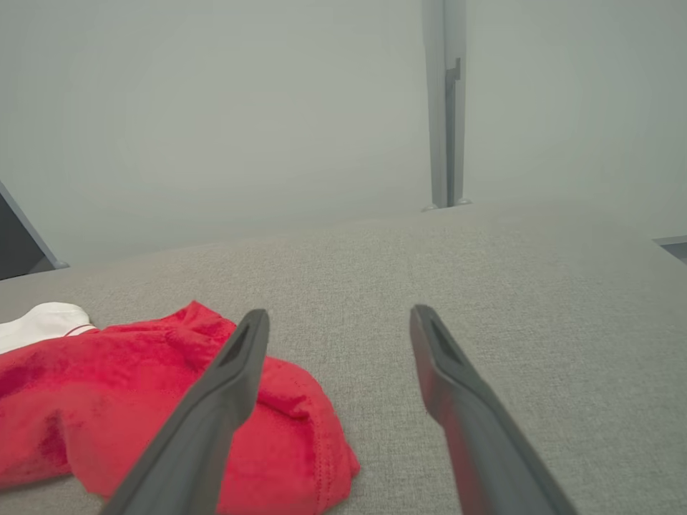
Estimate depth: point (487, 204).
About 18.9 in
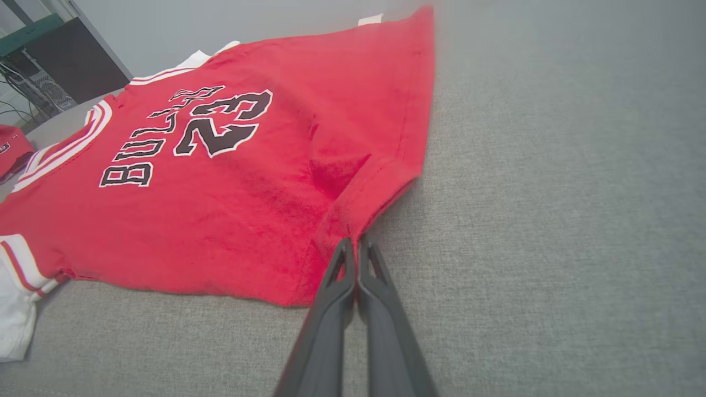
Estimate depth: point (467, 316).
About 4.8 in
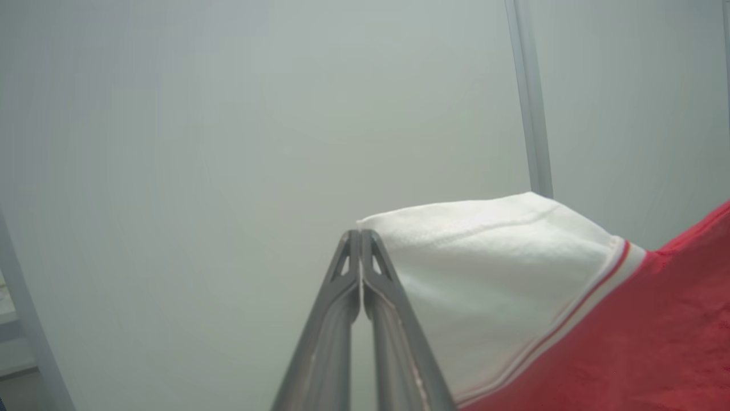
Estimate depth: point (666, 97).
About 24.2 in
